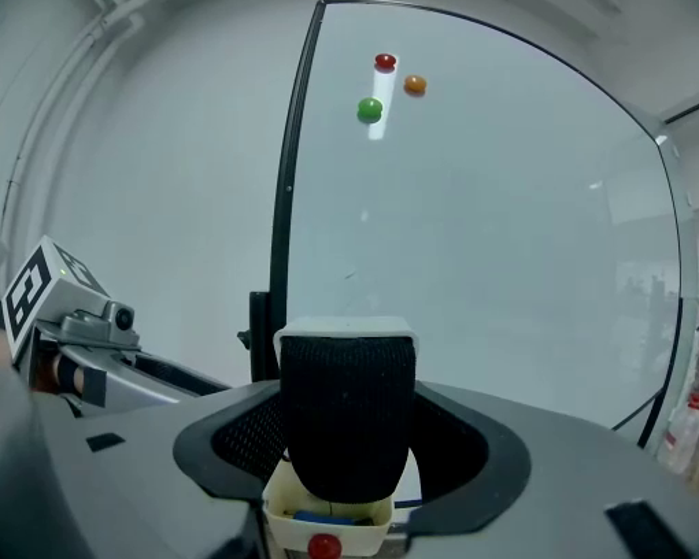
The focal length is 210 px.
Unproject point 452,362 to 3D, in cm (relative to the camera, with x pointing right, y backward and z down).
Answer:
(11.7, -21.0, 9.4)

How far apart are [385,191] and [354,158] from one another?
5.3 cm

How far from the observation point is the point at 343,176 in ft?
0.700

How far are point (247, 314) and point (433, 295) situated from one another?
209 mm

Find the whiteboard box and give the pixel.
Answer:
(366,537)

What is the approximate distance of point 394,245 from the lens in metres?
0.212

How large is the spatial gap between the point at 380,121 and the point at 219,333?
1.056 feet

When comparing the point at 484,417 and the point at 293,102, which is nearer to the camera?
the point at 484,417

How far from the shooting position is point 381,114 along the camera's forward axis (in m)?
0.210

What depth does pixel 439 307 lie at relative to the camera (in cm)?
21.1

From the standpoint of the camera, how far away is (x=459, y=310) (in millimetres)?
210

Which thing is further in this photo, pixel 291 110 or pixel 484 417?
pixel 291 110

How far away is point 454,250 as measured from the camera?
8.25 inches

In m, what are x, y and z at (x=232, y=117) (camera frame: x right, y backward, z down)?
(-0.164, -0.222, -0.225)

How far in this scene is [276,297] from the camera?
0.704 feet

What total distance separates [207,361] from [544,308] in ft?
1.444

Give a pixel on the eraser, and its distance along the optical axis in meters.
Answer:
(346, 399), 0.077 meters

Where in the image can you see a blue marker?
(313, 517)

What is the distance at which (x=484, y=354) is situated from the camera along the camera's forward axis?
209 millimetres

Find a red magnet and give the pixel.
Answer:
(324,548)
